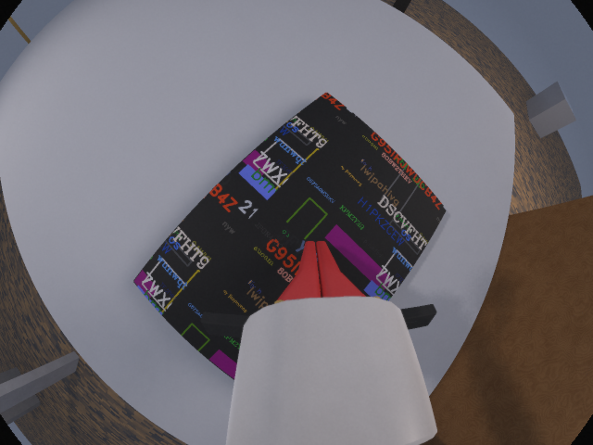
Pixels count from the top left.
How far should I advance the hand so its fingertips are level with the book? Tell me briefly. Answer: Around 0.9 inches forward.
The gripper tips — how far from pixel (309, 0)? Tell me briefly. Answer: Pixel (309, 0) is 14.1 inches away.
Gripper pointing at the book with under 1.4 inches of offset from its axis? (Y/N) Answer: Y
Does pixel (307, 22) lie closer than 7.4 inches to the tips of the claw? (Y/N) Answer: N
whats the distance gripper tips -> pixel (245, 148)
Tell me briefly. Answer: I'd put it at 3.7 inches.
